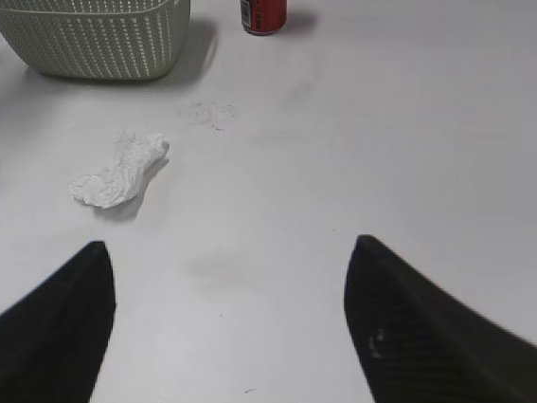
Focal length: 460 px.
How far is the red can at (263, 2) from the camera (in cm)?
53.2
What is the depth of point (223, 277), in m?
0.352
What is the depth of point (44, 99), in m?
0.506
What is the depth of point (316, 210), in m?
0.387
